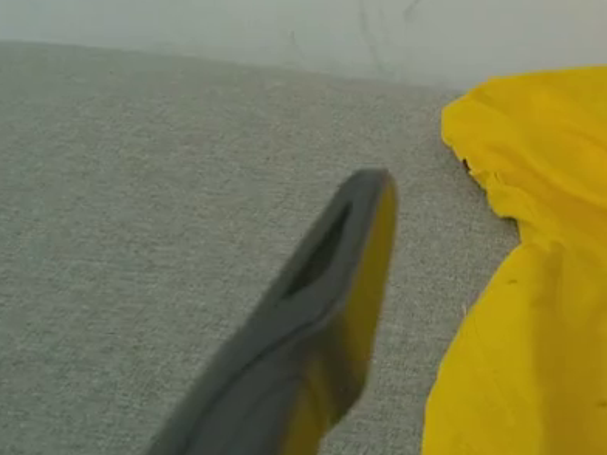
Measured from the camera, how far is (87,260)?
31.8cm

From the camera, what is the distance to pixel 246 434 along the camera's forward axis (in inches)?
2.98

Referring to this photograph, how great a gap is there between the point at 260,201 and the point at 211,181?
1.11 inches

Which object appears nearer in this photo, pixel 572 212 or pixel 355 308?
pixel 355 308

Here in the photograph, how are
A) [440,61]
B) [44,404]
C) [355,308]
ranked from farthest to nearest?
[440,61], [44,404], [355,308]

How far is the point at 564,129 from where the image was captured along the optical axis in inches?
12.56

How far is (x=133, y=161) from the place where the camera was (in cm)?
37.5

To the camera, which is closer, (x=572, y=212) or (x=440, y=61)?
(x=572, y=212)

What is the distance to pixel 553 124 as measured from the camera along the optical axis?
0.324 metres

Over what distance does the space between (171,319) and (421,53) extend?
0.341 meters

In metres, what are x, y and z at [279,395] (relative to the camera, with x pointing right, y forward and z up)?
(-0.002, 0.080, -0.015)

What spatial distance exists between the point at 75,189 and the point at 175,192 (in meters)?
0.041

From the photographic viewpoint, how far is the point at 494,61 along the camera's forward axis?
1.793ft

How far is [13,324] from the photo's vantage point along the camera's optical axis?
29.6 cm

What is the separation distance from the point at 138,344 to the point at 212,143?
0.427 feet

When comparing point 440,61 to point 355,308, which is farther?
point 440,61

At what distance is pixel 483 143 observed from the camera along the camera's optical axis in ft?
1.068

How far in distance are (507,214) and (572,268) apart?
0.172ft

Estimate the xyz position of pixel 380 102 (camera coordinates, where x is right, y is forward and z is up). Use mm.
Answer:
(37, 415, 65)

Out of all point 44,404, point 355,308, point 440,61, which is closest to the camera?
point 355,308

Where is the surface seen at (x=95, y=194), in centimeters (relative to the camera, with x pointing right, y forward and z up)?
(-8.0, 35.5, 1.6)

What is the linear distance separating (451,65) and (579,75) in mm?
202

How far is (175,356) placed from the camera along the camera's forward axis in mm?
271
